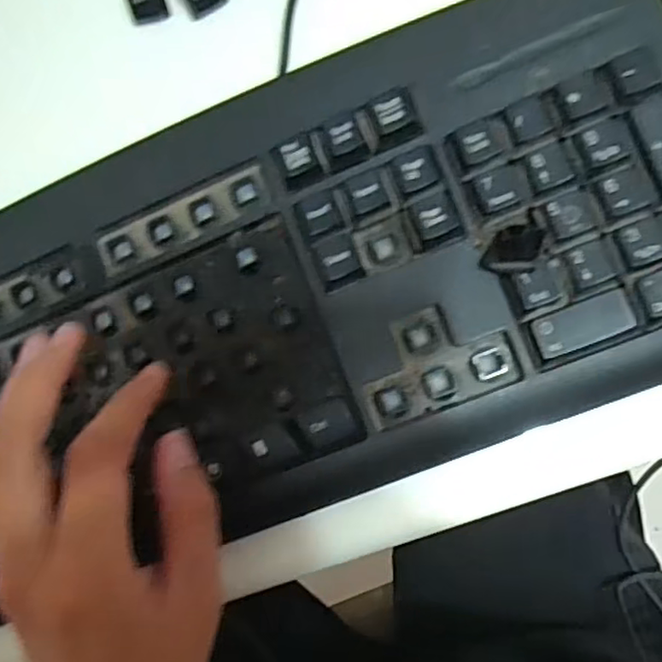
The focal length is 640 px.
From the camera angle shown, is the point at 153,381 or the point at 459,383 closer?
the point at 153,381

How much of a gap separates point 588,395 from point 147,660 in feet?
0.600

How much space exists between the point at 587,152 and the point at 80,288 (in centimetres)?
20.2

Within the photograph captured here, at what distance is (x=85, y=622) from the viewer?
178 mm

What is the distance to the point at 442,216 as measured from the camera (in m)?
0.244

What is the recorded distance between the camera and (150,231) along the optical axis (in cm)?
26.7

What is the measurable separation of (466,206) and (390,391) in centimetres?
7.5

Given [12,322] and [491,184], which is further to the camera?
[12,322]

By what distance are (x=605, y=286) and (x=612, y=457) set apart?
7.7 cm

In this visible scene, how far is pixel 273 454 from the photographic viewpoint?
240mm

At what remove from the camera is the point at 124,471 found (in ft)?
0.639

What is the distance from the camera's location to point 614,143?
24.2 centimetres

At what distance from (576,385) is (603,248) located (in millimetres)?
49

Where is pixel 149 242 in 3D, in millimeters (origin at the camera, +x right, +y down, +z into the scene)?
(-76, -35, 267)

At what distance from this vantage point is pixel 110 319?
0.867ft

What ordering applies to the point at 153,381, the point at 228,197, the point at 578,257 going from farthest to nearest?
the point at 228,197
the point at 578,257
the point at 153,381

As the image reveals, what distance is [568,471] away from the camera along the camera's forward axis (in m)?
0.272

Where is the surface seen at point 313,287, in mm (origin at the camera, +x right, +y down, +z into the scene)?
(-8, -15, 253)

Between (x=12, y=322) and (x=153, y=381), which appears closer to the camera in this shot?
(x=153, y=381)

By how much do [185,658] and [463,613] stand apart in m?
0.318

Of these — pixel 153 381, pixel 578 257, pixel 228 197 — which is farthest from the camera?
pixel 228 197

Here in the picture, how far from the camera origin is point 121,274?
0.877ft

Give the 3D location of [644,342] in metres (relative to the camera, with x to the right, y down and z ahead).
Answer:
(0.111, 0.006, 0.236)
